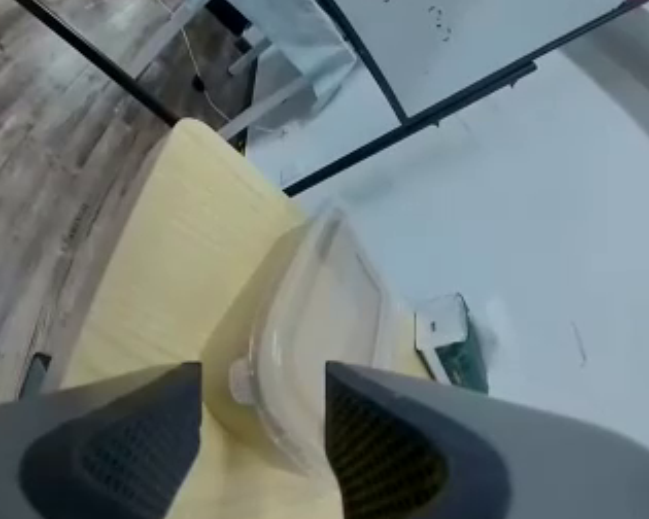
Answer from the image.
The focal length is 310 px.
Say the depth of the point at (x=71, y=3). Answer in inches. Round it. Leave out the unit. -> 30
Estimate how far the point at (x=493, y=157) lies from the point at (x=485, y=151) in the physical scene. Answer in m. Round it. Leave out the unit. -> 0.03
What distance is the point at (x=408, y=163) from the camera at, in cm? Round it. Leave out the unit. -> 84
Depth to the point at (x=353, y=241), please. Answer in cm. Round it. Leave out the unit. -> 24
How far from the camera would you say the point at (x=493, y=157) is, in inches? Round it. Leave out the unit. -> 28
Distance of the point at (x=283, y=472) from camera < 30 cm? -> yes
